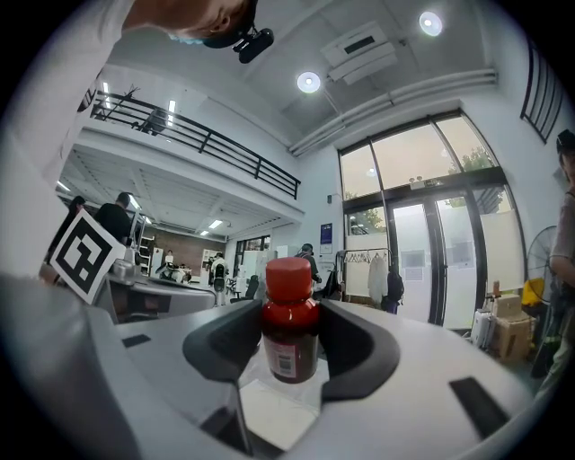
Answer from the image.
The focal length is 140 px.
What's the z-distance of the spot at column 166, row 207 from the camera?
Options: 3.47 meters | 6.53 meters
3.47 meters
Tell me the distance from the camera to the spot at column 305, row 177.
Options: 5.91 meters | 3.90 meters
3.90 meters
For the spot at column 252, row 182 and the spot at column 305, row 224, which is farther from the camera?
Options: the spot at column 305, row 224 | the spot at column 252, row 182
the spot at column 305, row 224
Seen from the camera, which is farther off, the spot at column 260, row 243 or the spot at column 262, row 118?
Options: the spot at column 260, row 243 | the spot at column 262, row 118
the spot at column 260, row 243
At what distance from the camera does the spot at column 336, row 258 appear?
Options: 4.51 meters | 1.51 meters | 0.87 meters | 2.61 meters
2.61 meters
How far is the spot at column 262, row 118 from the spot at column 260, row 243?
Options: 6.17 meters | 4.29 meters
4.29 meters
